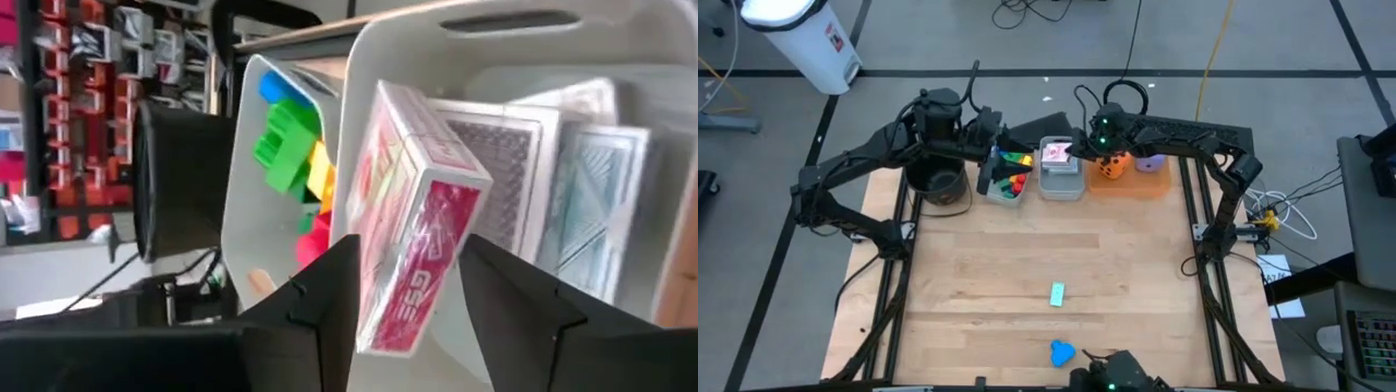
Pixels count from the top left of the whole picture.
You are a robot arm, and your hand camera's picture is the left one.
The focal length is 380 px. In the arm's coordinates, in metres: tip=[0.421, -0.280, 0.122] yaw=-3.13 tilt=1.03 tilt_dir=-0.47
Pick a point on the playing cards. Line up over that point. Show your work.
Playing cards: at (582, 206)
Spot straight below the gripper: (409, 250)
Gap right in the picture ≈ 0.015 m
Gap up in the picture ≈ 0.012 m
Picture right, in the arm's axes = (cos(yaw), sin(yaw)) = (cos(-3.13), sin(-3.13)) = (-1.000, -0.012)
Picture up, in the arm's axes = (-sin(yaw), cos(yaw)) = (0.012, -1.000)
Move = gap right × picture right + gap up × picture up = 0.015 × (-1.000, -0.012) + 0.012 × (0.012, -1.000) = (-0.015, -0.012) m
New position = tip + move = (0.421, -0.280) + (-0.015, -0.012) = (0.406, -0.292) m
Distance to move = √((-0.015)² + (-0.012)²) = 0.019 m
Lined up before the move (within 0.02 m)? 0.019 < 0.02, so yes
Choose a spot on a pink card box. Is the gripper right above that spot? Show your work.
Pink card box: at (414, 235)
Spot straight below the gripper: (409, 250)
Gap right in the picture ≈ 0.004 m
Gap up in the picture ≈ 0.004 m
Picture right, in the arm's axes = (cos(yaw), sin(yaw)) = (cos(-3.13), sin(-3.13)) = (-1.000, -0.012)
Picture up, in the arm's axes = (-sin(yaw), cos(yaw)) = (0.012, -1.000)
Move = gap right × picture right + gap up × picture up = 0.004 × (-1.000, -0.012) + 0.004 × (0.012, -1.000) = (-0.004, -0.004) m
New position = tip + move = (0.421, -0.280) + (-0.004, -0.004) = (0.417, -0.284) m
Distance to move = √((-0.004)² + (-0.004)²) = 0.006 m
Lined up (within 0.02 m)? 0.006 < 0.02, so yes
